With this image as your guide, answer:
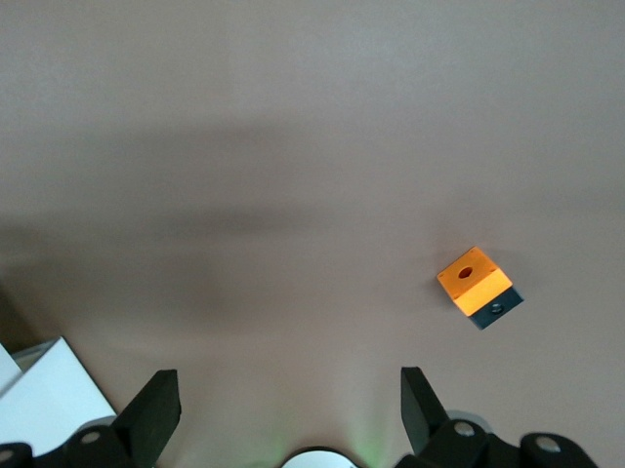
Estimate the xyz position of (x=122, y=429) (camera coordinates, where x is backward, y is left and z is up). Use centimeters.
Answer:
(-11.3, 5.8, -5.9)

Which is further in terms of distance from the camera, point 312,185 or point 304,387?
point 304,387

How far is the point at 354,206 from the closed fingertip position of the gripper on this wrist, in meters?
0.381

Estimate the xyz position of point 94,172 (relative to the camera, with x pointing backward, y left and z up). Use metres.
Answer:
(-0.502, 0.295, 0.085)

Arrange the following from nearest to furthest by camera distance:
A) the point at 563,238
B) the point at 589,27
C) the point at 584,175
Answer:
the point at 589,27 < the point at 584,175 < the point at 563,238

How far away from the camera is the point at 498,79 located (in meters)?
0.467

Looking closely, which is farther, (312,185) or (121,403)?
(121,403)

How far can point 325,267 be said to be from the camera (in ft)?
1.833

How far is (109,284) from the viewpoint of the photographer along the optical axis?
0.562m

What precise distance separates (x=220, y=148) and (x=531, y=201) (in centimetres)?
43.4

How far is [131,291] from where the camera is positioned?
56.7 cm

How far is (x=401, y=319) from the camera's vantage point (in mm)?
593

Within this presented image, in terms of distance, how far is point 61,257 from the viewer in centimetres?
54.4

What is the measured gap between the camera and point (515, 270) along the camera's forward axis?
56.5 cm

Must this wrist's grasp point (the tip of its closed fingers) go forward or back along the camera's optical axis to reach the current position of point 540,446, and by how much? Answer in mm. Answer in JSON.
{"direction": "back", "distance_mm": 70}

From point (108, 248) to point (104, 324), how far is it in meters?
0.132

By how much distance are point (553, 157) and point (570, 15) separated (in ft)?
0.552

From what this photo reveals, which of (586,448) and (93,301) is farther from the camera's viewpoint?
(586,448)

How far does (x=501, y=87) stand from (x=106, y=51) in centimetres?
48.6

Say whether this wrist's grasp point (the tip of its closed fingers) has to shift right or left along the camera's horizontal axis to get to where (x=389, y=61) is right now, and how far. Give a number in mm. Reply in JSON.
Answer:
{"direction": "right", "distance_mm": 101}

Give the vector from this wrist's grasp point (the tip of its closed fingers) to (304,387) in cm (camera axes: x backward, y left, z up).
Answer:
(-47.6, 0.7, -19.9)

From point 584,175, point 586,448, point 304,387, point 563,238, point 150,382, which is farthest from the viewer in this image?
point 586,448

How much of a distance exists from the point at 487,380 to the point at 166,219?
22.92 inches

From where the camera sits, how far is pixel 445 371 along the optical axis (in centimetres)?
63.2

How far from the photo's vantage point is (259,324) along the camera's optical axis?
592mm

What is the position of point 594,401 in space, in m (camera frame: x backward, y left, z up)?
(-0.659, -0.492, -0.292)

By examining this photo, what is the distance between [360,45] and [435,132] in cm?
14.3
